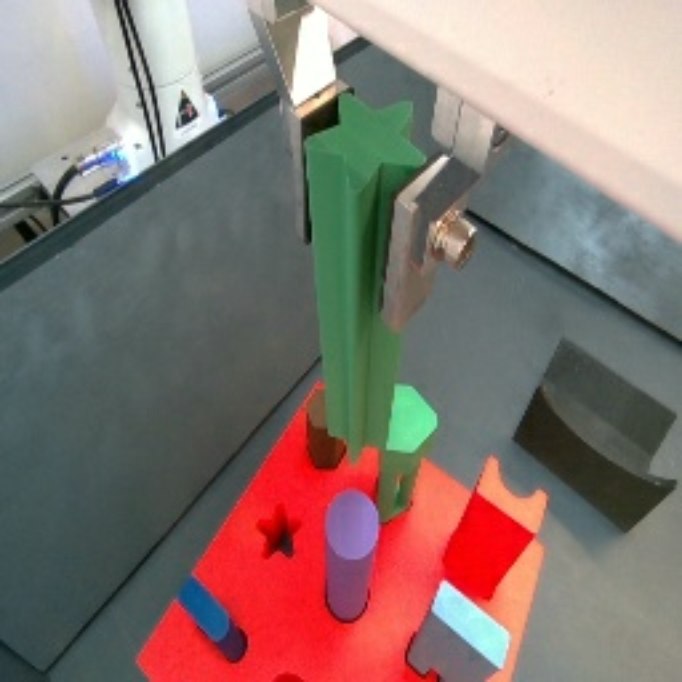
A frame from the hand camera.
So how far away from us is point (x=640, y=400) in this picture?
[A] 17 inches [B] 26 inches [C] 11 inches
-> [A]
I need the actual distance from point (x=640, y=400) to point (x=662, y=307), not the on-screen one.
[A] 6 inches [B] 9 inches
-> [A]
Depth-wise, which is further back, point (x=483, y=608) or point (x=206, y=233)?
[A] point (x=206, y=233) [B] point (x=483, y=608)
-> [A]
